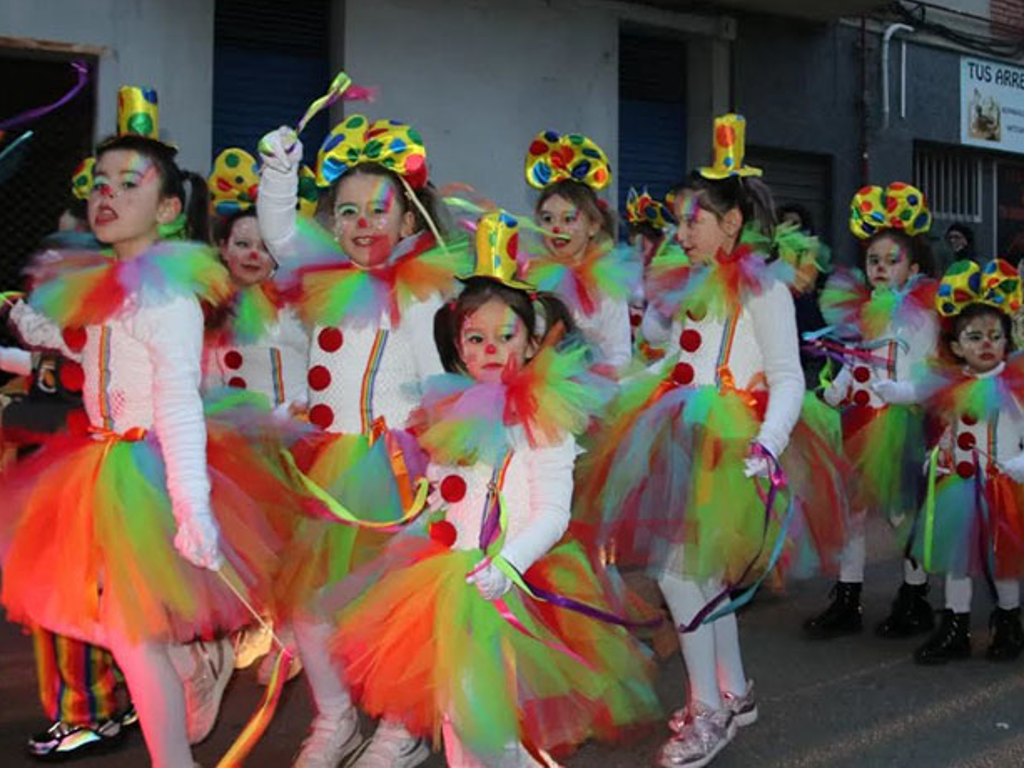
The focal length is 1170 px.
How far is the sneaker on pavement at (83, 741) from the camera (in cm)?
364.6
